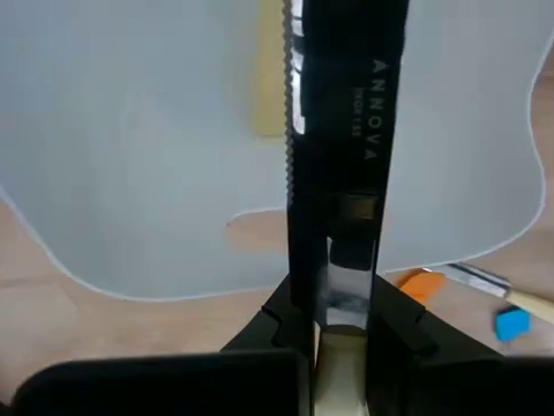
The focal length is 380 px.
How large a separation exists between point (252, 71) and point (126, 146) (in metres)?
0.071

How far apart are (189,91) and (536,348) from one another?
51.2 centimetres

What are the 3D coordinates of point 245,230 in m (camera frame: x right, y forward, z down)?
(-0.019, 0.224, 0.014)

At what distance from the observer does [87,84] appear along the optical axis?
0.155 meters

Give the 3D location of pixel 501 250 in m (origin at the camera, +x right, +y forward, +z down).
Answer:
(0.170, 0.273, 0.032)

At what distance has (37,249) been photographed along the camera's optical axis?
0.228 metres

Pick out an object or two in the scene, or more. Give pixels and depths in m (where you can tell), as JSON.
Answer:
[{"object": "cream handle", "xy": [337, 347], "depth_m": 0.076}, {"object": "black serrated blade", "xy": [341, 126]}]

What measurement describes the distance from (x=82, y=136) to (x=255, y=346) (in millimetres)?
148

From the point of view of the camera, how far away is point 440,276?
0.284 meters

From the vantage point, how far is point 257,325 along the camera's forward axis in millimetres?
70

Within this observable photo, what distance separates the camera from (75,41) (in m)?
0.142

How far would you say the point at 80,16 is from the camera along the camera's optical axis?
13.7 centimetres

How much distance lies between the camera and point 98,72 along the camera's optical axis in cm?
15.2

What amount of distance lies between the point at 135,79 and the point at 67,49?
2.5 centimetres

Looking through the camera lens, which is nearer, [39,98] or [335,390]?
[335,390]

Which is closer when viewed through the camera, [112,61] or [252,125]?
[112,61]

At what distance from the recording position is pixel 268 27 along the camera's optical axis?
139 millimetres

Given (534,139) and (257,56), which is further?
(534,139)
